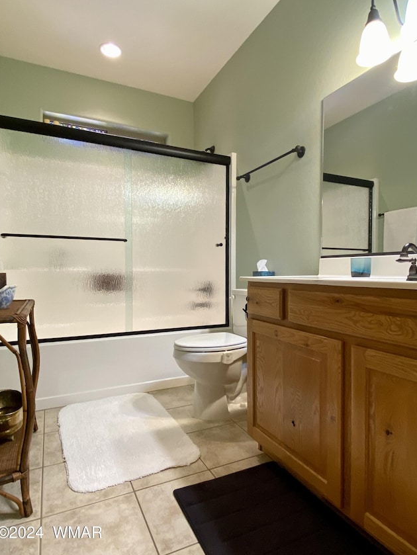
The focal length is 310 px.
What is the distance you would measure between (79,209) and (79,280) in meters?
0.48

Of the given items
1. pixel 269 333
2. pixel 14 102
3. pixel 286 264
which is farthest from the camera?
pixel 14 102

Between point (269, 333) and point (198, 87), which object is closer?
point (269, 333)

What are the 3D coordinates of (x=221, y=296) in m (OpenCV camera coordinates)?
(0.11, 0.16, 2.56)

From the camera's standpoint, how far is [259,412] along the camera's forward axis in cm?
136

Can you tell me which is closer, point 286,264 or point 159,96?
point 286,264

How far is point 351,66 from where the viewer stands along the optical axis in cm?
152

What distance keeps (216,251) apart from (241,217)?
33 centimetres

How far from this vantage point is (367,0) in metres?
1.43

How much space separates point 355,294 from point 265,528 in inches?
32.8

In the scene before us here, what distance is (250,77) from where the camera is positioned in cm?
227

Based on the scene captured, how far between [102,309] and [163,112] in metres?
2.08

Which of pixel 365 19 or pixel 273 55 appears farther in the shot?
pixel 273 55

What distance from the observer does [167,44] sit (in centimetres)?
236

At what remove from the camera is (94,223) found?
2134 millimetres

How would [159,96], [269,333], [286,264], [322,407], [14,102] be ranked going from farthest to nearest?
[159,96] → [14,102] → [286,264] → [269,333] → [322,407]

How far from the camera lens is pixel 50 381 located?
1925 mm

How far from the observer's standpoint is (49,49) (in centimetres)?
239

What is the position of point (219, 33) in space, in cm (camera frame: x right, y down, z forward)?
(8, -178, 224)

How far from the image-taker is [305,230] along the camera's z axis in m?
1.81

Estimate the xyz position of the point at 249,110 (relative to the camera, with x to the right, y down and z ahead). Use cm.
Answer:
(31, -124, 229)

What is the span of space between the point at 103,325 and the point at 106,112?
1.94m

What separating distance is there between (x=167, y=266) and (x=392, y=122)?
162 cm
